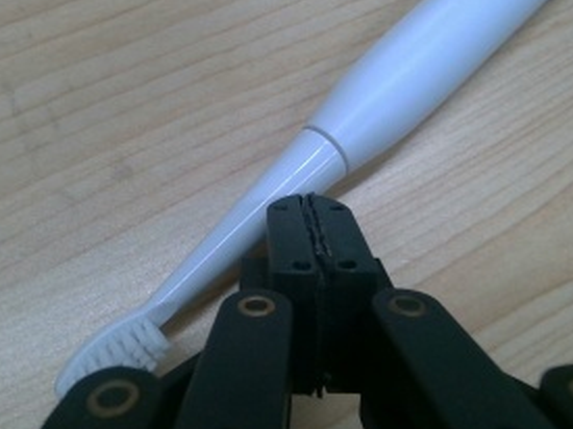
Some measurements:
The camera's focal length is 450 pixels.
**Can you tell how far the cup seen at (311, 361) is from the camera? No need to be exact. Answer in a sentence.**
I can't tell, because I don't see any cup.

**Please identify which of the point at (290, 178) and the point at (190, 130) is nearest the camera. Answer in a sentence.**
Between the point at (290, 178) and the point at (190, 130), the lens is nearest to the point at (290, 178).

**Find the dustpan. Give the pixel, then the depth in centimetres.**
No dustpan in view, so I can't say.

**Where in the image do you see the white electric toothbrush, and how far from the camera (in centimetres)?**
(399, 73), 12 centimeters

